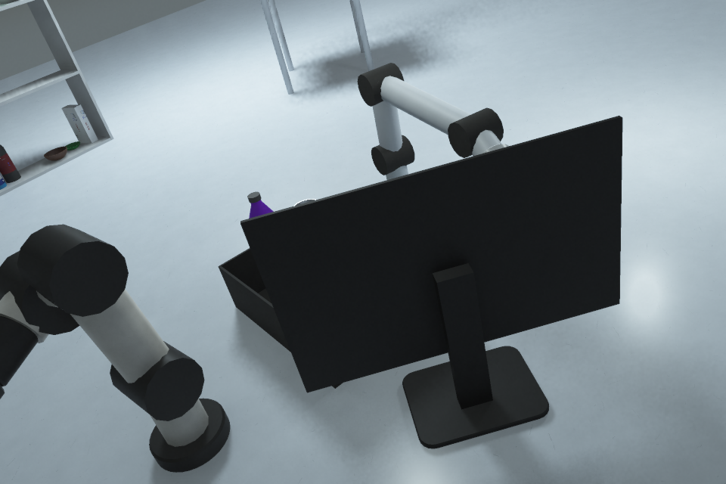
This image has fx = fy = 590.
Tell me how far into the scene the monitor near column 450, row 274 sits, measured from the camera.
Options: 19 inches | 11 inches | 6 inches | 33 inches
-> 33 inches
How much farther into the scene does the surface at column 100, row 103 lie than the surface at column 122, row 363?
Options: 206 inches | 95 inches
-> 95 inches
how far away is the surface at column 707, row 106 from the camera in this shot
Options: 284 inches | 138 inches | 67 inches | 584 inches
-> 67 inches
How far does the camera sit from the surface at column 235, row 124?
Options: 98 inches | 190 inches | 367 inches | 51 inches
-> 98 inches
For this image, is the surface at column 439, row 363 less than 80 inches away from the camera?
Options: No | Yes
-> Yes
Work out how far the monitor near column 450, row 274 is from the surface at column 494, row 342.
Options: 21 inches | 13 inches | 7 inches | 35 inches
-> 13 inches
